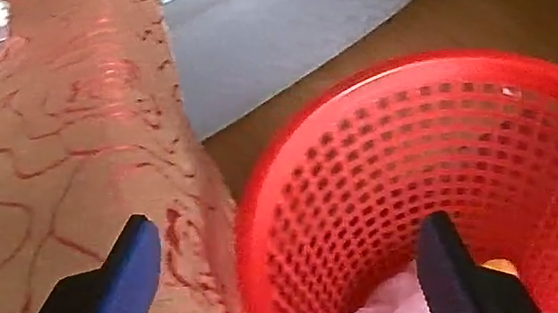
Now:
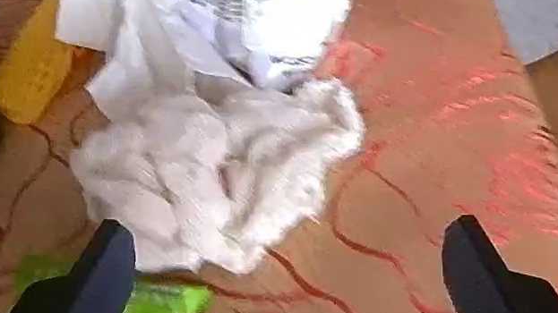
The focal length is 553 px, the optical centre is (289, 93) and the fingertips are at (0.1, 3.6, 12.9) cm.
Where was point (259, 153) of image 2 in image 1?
out of view
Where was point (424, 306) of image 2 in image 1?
[21, 173]
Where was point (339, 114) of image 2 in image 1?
out of view
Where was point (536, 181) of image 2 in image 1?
[102, 89]
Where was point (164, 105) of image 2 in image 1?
out of view
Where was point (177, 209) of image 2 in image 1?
out of view
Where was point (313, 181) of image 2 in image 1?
out of view
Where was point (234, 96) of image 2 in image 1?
out of view
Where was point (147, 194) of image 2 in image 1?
out of view
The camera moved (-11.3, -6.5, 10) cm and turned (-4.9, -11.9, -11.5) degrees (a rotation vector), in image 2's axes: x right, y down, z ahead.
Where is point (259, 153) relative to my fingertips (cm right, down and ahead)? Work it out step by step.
In image 1: out of view, so can't triangulate
Depth ≈ 15.4 cm
Right of the camera = (x − centre x) × depth / focal length = (259 − 289) × 15.4 / 553 = -0.8 cm
Down from the camera = (y − centre y) × depth / focal length = (153 − 93) × 15.4 / 553 = 1.7 cm
From the fingertips = (right, down, depth) − fingertips = (-0.8, 1.7, 15.4) − (0.1, 3.6, 12.9) = (-0.9, -1.9, 2.5) cm
Between the fingers? no
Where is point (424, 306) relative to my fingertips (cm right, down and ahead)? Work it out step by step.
In image 1: (21, 173)
Lens distortion: too large to triangulate
Depth ≈ 14.8 cm
Right of the camera ≈ 3.9 cm
Down from the camera ≈ 6.2 cm
From the fingertips = (right, down, depth) − fingertips = (3.9, 6.2, 14.8) − (0.1, 3.6, 12.9) = (3.8, 2.6, 1.9) cm
Between the fingers? no
